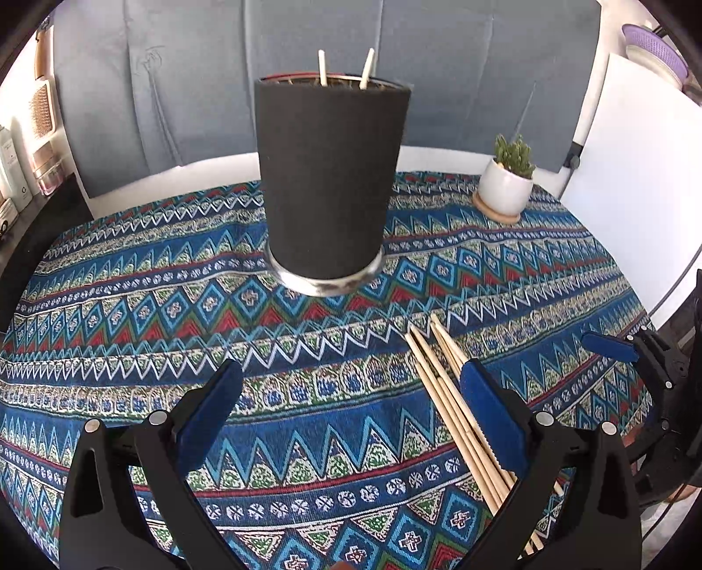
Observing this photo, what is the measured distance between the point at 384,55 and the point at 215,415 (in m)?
0.482

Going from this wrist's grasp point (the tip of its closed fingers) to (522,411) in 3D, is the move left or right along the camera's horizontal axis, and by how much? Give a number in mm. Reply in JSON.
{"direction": "right", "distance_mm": 57}

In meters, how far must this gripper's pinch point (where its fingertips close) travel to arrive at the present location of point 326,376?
0.061

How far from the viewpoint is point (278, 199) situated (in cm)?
17.8

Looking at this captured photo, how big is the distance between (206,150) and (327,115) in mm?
368

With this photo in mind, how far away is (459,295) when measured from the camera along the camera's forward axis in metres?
0.238

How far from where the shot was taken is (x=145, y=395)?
14.9cm

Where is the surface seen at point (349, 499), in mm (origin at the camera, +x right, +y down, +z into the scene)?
(0, 131, 127)

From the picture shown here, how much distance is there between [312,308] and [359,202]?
93mm

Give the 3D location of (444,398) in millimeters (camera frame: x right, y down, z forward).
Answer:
(67, 81, 172)

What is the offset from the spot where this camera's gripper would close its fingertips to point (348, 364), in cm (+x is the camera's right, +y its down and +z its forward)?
(-0.1, 2.2, 5.8)

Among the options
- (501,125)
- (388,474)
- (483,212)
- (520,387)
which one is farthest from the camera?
(501,125)

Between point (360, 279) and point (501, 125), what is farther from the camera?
point (501, 125)

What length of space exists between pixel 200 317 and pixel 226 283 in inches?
1.54

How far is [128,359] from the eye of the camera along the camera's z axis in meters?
0.165

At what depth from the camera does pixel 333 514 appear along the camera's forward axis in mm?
120

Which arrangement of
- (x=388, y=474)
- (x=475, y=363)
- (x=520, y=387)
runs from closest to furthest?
(x=475, y=363) → (x=388, y=474) → (x=520, y=387)

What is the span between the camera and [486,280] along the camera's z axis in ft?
0.834

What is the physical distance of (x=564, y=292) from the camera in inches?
10.23

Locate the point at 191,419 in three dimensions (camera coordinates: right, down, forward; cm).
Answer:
(-4.8, 4.1, 6.5)

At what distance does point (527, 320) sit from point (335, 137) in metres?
0.238

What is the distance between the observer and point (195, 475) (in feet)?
0.401

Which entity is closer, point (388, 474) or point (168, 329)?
point (388, 474)

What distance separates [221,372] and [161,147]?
0.453 m

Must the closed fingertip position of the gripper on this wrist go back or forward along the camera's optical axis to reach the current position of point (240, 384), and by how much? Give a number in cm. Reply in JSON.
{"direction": "back", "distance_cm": 2.7}

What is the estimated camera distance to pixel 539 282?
26.5cm

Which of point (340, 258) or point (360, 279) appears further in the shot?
point (360, 279)
